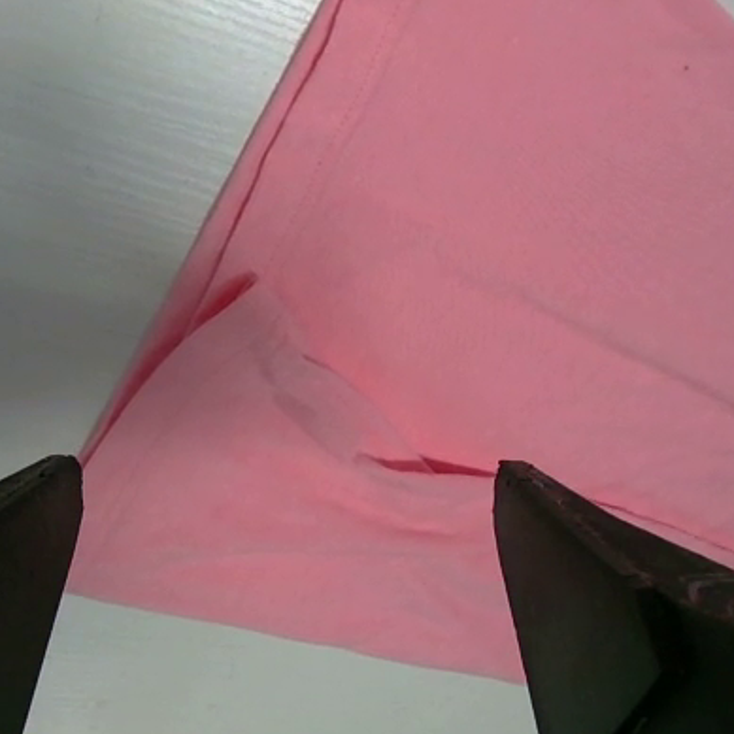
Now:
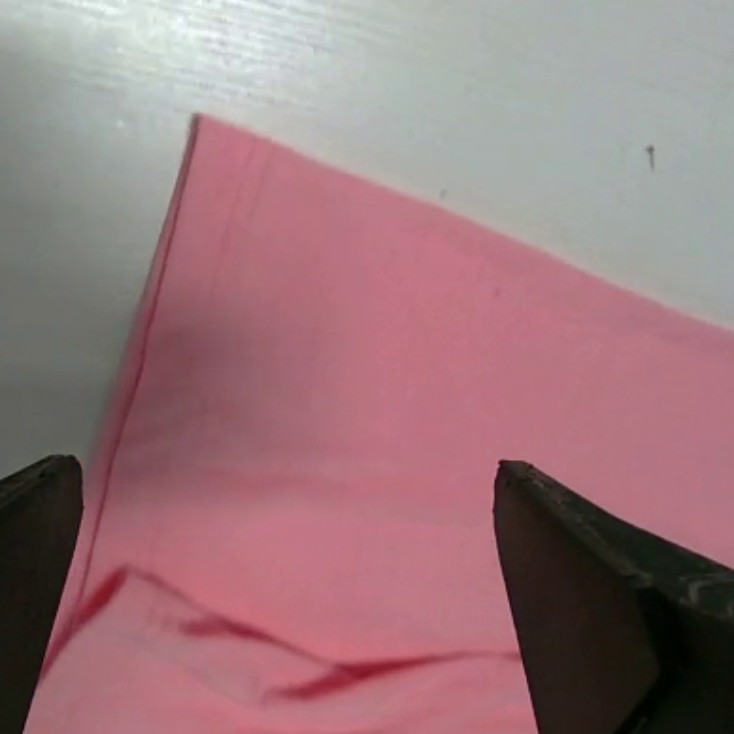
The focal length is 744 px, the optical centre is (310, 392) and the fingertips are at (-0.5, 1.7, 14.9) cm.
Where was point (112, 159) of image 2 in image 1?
out of view
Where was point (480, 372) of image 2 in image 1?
[644, 160]
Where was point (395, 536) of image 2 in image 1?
[516, 325]
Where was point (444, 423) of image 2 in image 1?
[594, 208]
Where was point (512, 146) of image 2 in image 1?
out of view
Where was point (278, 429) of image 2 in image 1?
[433, 164]
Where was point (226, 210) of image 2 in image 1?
out of view
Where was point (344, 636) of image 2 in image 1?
[439, 425]
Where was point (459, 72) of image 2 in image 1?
out of view
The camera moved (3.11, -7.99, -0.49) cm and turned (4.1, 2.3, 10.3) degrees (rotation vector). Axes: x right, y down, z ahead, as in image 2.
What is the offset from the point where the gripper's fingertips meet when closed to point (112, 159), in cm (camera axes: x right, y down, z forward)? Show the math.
In image 1: out of view, so can't triangulate
Depth ≈ 21.1 cm
Right of the camera = (x - centre x) · depth / focal length = (112 - 310) · 21.1 / 744 = -5.6 cm
Down from the camera = (y - centre y) · depth / focal length = (159 - 392) · 21.1 / 744 = -6.6 cm
From the fingertips = (right, down, depth) - fingertips = (-5.6, -6.6, 21.1) - (-0.5, 1.7, 14.9) = (-5.1, -8.3, 6.2) cm
Between the fingers? no
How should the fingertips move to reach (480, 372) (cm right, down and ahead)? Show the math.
In image 1: (644, 160)
Lens distortion: small
Corrected for the turn = (644, 160) rotated by (-4.1, -2.3, -10.3) degrees = (562, 169)
Parallax in y = 169 - 372 = -203 px
Pixels from centre = 169 - 392 = -223 px
Depth = (focal length · move down - pixels from centre · move ahead) / parallax = (744 · (-7.99) - (-223) · (-0.49)) / (-203) = (-5944.56 - 109.27) / (-203) = -6053.83 / (-203) = 29.8 cm
Right of the camera = (x - centre x) · depth / focal length = (480 - 310) · 29.8 / 744 = 6.8 cm
Down from the camera = (y - centre y) · depth / focal length = (372 - 392) · 29.8 / 744 = -0.8 cm
From the fingertips = (right, down, depth) - fingertips = (6.8, -0.8, 29.8) - (-0.5, 1.7, 14.9) = (7.3, -2.5, 14.9) cm
Between the fingers? no
